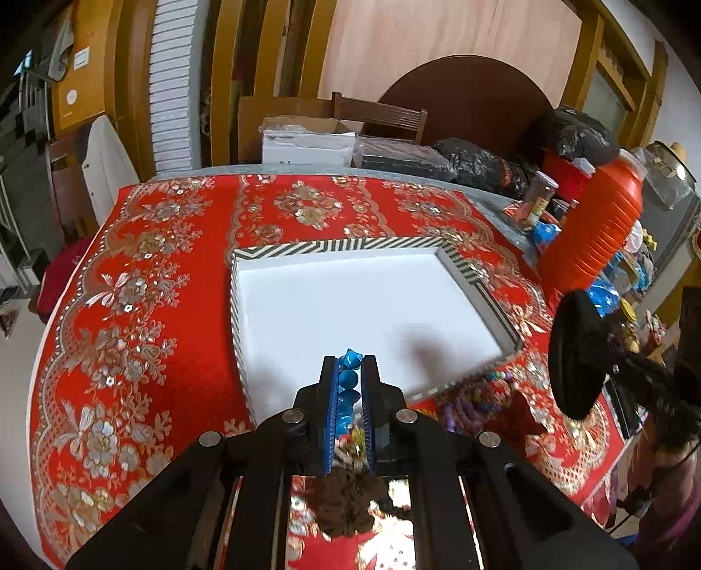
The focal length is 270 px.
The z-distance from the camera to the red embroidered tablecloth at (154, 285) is 11.6 in.
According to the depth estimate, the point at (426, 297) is 14.5 in from the camera.
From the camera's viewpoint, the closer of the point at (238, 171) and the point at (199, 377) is the point at (199, 377).
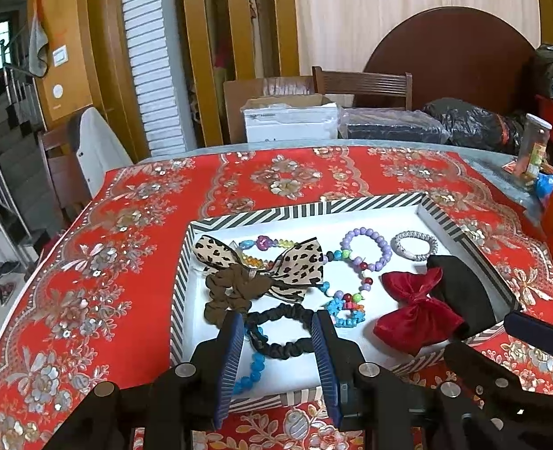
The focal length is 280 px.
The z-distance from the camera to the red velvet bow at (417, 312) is 8.7 in.
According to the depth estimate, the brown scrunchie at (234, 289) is 9.8 in from the camera.
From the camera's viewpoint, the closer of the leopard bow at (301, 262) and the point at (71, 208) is the leopard bow at (301, 262).
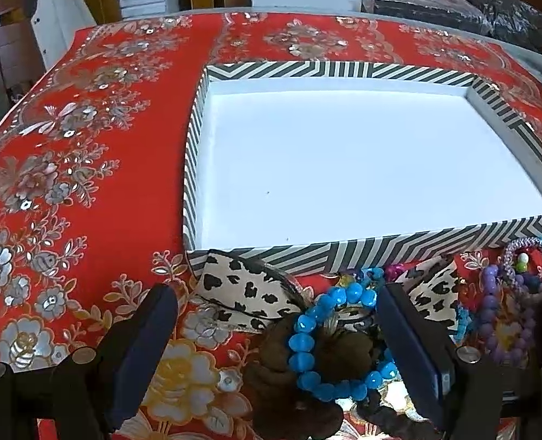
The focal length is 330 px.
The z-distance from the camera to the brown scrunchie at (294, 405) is 5.3 in.
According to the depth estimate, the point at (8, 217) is 9.2 in from the camera.
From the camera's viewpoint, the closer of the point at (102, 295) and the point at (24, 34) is the point at (102, 295).
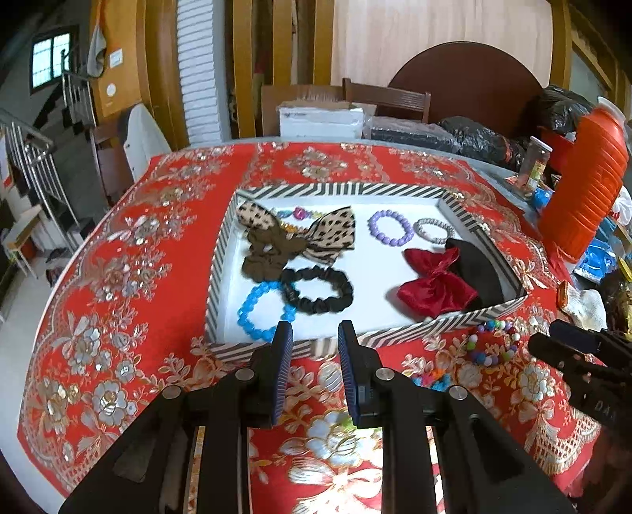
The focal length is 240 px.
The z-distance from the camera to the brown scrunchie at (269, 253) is 9.4 in.
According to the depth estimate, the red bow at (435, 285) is 9.0 in from the camera.
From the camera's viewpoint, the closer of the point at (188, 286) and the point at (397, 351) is the point at (397, 351).
